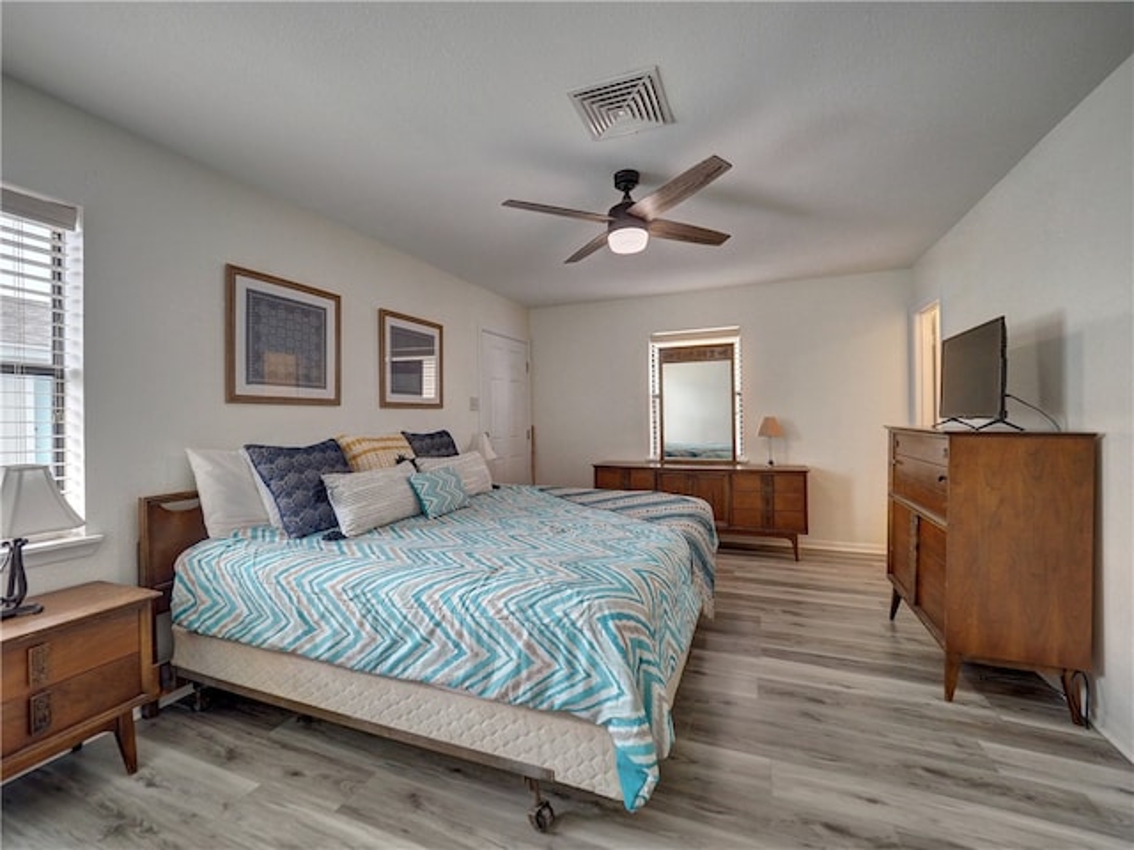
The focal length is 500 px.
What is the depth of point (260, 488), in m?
2.418
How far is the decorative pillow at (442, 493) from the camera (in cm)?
284.6
